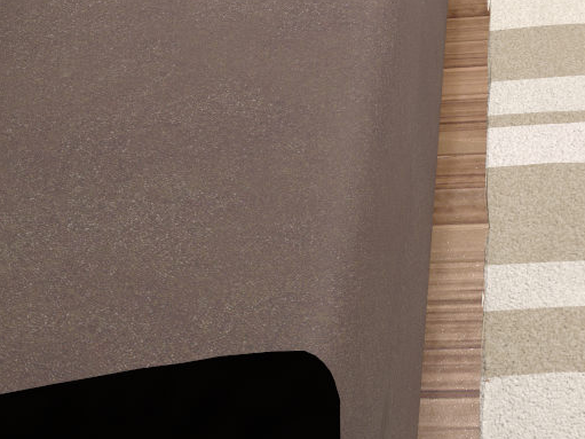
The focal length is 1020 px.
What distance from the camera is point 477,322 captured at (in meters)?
1.55

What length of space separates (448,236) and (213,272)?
2.62 ft

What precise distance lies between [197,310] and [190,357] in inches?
1.9

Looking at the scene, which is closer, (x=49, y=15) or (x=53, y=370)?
(x=53, y=370)

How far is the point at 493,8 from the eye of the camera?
210cm

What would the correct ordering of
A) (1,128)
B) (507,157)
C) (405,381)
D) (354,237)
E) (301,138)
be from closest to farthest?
(354,237) → (301,138) → (1,128) → (405,381) → (507,157)

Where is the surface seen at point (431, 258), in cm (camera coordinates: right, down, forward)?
(23, 6, 166)

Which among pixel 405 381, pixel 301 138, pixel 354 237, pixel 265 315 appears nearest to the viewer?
pixel 265 315

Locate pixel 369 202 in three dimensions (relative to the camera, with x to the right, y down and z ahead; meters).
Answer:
(0.08, -0.02, 1.03)

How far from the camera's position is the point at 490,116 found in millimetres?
1861

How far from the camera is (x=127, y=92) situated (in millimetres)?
1142

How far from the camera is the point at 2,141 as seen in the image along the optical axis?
1.12 m

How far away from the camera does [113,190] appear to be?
104 centimetres

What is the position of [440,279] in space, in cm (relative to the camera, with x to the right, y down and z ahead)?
(24, 10, 162)

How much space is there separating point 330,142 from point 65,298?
30cm

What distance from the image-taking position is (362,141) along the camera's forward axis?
3.50 ft

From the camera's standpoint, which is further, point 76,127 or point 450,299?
point 450,299

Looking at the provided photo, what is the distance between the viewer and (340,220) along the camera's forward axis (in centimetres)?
98

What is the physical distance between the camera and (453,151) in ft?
5.97

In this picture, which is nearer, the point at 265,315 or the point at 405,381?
the point at 265,315

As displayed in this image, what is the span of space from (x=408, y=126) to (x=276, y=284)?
1.47 ft

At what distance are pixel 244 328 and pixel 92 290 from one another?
16cm

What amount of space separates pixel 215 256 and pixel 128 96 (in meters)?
0.26
